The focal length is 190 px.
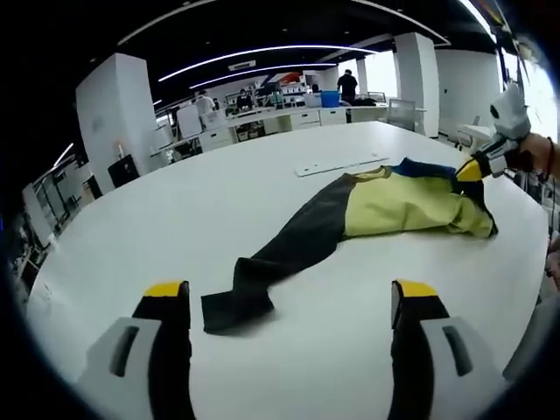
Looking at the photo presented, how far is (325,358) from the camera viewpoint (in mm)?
133

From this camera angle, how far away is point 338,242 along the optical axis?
0.26m

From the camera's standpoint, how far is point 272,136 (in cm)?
95.7

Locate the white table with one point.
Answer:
(175, 201)

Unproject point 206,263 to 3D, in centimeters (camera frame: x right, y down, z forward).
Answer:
(-13.1, 9.3, 26.8)

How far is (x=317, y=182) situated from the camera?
0.45 meters

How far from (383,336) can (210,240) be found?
311 mm

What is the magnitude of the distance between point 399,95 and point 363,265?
4.98 meters

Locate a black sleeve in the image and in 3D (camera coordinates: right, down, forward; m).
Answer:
(289, 249), at (0.001, 0.060, 0.250)

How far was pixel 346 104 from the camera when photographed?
7.550 ft

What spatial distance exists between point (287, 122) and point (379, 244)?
2409mm

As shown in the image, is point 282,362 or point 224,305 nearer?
point 282,362

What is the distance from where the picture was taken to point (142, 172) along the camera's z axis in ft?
6.04

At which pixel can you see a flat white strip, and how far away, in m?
[341, 164], 0.517 m

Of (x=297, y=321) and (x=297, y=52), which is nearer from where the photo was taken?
(x=297, y=321)

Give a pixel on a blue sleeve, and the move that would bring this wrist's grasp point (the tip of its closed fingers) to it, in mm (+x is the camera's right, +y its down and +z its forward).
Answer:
(430, 168), offset (330, -137, 201)

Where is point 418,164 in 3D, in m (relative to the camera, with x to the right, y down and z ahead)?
(0.310, -0.098, 0.353)

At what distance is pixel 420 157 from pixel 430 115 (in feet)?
13.59

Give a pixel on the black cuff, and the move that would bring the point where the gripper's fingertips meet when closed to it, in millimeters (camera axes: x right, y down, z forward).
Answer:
(232, 308), offset (-58, 59, 46)

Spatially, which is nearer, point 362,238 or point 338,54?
point 362,238

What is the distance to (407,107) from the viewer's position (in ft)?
6.75

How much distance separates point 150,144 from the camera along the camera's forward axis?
2.08 metres
